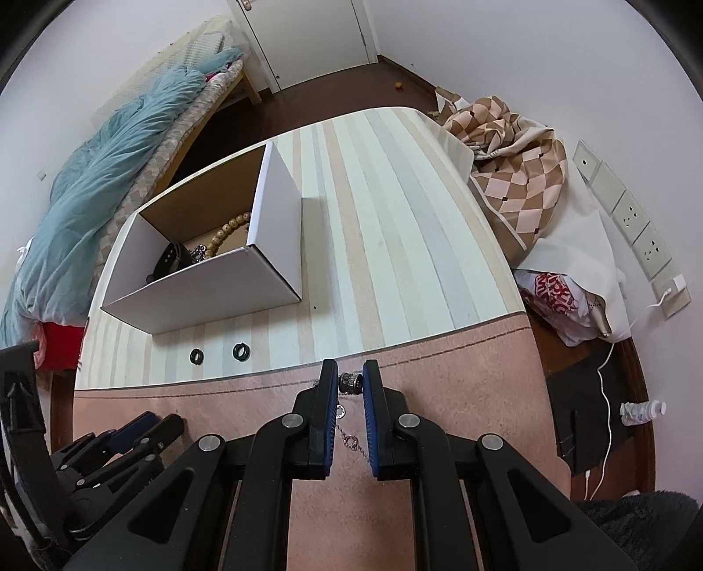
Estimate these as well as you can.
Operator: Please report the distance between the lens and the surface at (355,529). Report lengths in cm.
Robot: 11.9
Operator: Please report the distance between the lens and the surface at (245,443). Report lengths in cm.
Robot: 6.8
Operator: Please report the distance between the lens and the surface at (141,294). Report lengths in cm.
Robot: 15.8
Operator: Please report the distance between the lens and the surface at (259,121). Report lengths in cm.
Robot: 146.2
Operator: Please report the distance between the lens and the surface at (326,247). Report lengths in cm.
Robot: 21.7
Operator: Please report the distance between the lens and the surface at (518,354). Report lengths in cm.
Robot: 14.3
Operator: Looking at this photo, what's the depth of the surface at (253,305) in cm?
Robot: 19.7
